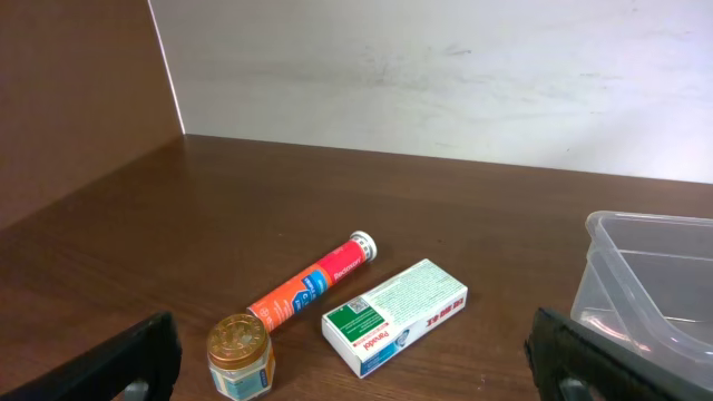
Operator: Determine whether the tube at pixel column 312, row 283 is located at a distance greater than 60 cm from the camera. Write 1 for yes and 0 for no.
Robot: 0
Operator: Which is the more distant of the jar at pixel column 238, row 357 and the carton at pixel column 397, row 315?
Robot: carton
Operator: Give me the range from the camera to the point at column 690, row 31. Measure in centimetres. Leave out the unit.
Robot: 45
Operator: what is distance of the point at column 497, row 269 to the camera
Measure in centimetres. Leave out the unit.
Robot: 37
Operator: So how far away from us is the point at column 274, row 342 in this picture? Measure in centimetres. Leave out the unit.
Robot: 30
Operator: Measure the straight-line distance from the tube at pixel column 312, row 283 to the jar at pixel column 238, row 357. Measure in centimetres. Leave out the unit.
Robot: 10
